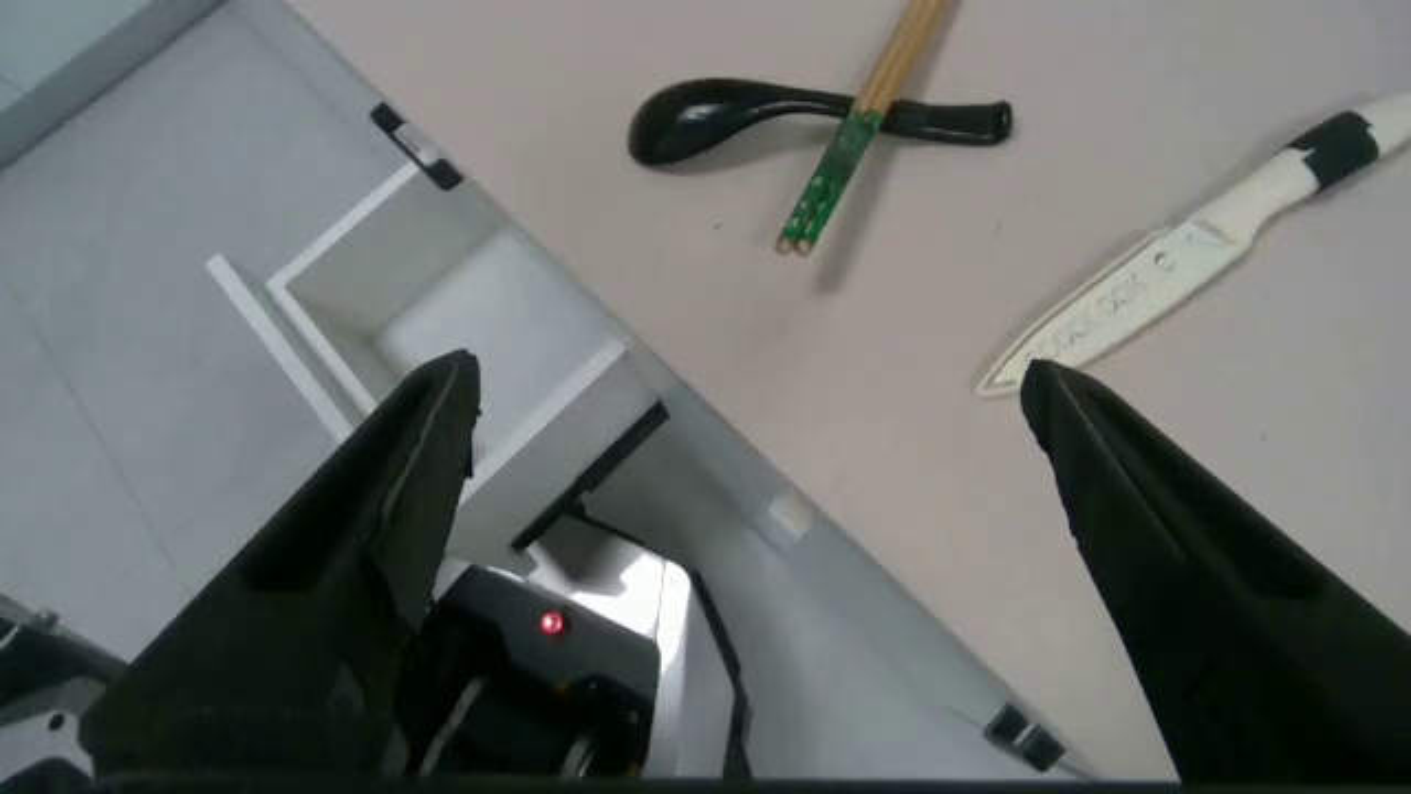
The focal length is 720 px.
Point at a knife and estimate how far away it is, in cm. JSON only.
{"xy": [1187, 252], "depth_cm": 27.8}
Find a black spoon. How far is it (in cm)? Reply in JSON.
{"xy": [697, 111], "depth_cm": 30.9}
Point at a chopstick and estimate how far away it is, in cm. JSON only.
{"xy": [821, 206], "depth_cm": 28.1}
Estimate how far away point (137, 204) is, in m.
1.366
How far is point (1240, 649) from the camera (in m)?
0.072
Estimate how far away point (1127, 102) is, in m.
0.318
